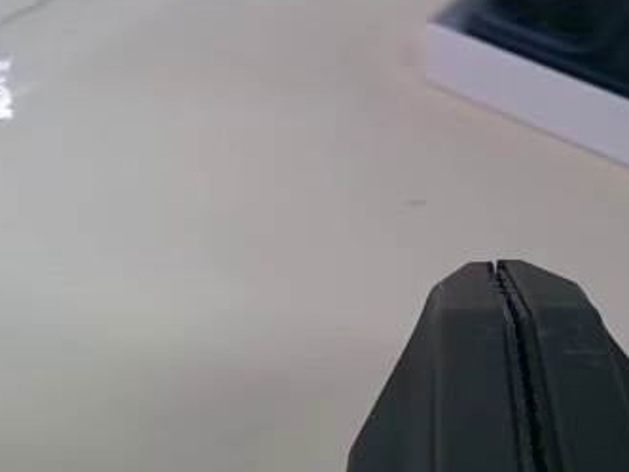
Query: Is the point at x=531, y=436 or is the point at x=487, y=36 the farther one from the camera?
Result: The point at x=487, y=36.
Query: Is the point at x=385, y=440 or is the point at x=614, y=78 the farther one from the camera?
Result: The point at x=614, y=78.
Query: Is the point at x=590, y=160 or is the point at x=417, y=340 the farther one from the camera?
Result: The point at x=590, y=160.
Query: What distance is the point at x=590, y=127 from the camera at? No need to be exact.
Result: 194 millimeters.
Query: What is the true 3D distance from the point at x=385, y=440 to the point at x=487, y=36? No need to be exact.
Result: 161 millimeters.
